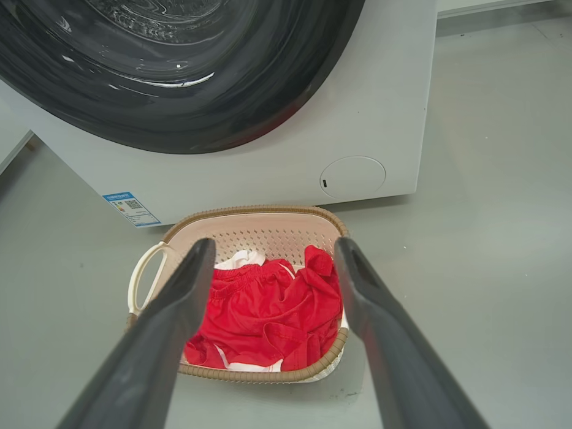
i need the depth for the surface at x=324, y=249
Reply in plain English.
Its depth is about 474 mm.
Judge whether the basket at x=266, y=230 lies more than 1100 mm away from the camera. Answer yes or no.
no
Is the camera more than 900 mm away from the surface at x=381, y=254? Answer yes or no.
no
